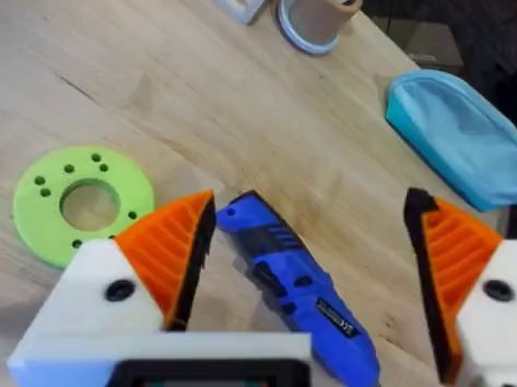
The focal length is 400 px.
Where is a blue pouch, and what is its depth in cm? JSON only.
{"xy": [451, 125], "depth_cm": 47.5}
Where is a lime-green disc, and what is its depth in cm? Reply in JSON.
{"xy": [77, 166], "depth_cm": 27.7}
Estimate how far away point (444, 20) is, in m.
2.299
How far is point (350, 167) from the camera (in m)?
0.443
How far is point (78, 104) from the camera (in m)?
0.306
